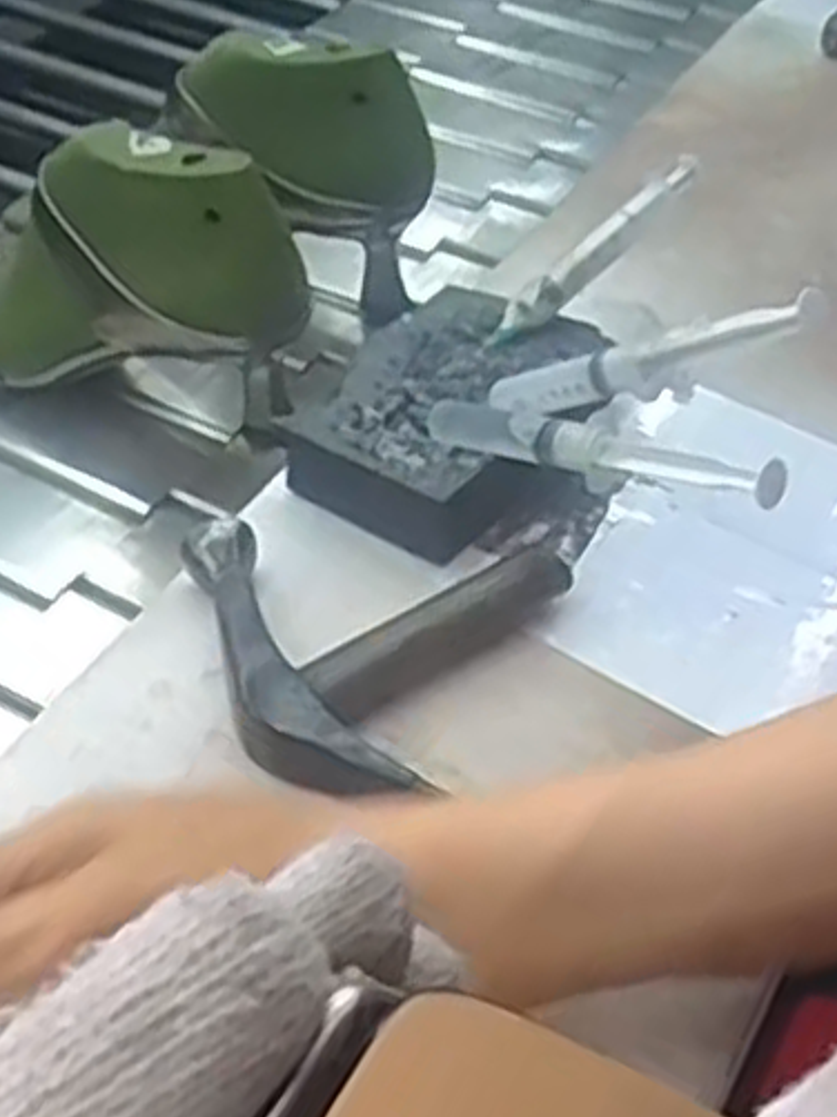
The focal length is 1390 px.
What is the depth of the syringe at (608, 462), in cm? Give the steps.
Endpoints: (427, 417), (786, 491)
Real size ≈ 12.7 cm
Size in pixels = √((786 - 427)² + (491 - 417)²) = 367 px
Distance = focal length × real size / size in pixels = 1390 × 12.7 / 367 = 48.1 cm
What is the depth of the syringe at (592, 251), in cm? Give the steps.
Endpoints: (493, 345), (694, 167)
Real size ≈ 11.3 cm
Size in pixels = √((694 - 493)² + (345 - 167)²) = 268 px
Distance = focal length × real size / size in pixels = 1390 × 11.3 / 268 = 58.6 cm
